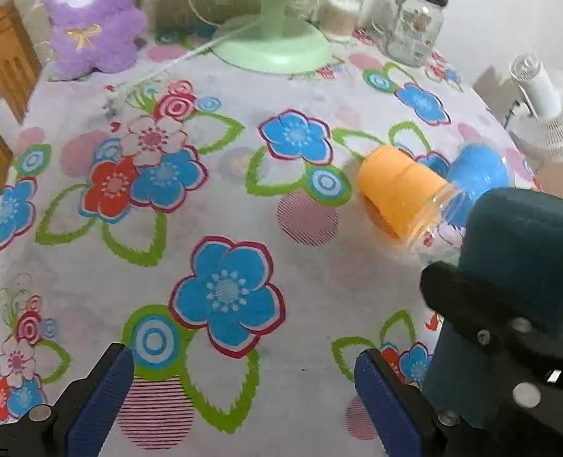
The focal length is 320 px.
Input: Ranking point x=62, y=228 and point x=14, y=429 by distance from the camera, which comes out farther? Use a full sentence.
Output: Between point x=62, y=228 and point x=14, y=429, the object deeper in the scene is point x=62, y=228.
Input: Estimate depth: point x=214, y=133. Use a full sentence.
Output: Point x=214, y=133 has a depth from the camera of 0.320 m.
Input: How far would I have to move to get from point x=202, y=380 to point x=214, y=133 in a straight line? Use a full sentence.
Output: The distance separating point x=202, y=380 and point x=214, y=133 is roughly 0.237 m.
